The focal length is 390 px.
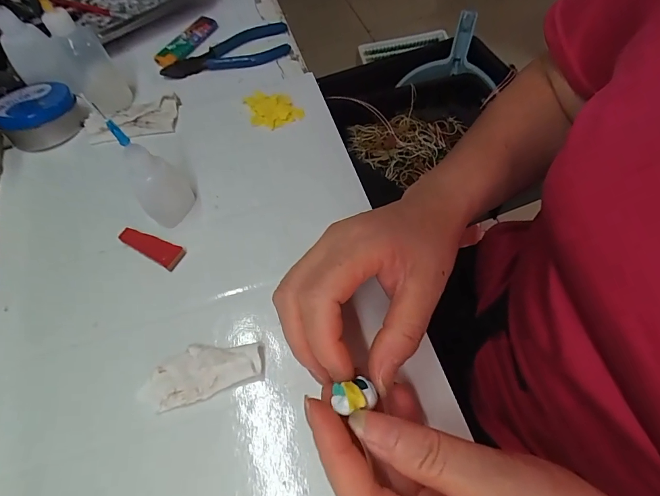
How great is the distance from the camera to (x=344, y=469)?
15.2cm

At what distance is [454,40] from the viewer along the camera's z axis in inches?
26.67

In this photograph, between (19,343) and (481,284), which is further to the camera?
(481,284)

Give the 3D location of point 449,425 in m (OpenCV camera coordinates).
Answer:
(0.067, 0.099, 0.219)

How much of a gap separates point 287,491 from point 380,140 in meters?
0.57

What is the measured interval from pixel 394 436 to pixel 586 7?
0.29m

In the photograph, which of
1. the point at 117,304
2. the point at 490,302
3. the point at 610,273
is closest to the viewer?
the point at 610,273

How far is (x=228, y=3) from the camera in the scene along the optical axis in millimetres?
414

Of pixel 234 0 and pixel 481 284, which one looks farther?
pixel 234 0

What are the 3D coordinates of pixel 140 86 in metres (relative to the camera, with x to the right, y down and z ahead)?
(-0.184, -0.157, 0.375)

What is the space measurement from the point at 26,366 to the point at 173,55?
0.30 metres

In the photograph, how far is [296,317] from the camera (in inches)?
7.44

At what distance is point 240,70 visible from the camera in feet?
1.22

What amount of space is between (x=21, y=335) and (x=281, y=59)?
0.31m

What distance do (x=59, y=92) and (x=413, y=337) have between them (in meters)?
0.36

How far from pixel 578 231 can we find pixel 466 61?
569mm

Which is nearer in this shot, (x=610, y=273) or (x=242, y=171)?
(x=610, y=273)

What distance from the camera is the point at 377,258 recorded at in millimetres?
191

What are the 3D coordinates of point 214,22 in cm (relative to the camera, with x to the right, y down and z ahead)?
(-12.2, -23.8, 40.5)

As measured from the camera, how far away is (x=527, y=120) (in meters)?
0.29

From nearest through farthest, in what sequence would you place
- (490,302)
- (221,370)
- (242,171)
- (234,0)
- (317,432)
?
(317,432)
(221,370)
(242,171)
(490,302)
(234,0)

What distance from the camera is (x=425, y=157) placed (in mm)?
647

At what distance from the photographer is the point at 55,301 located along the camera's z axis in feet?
0.87
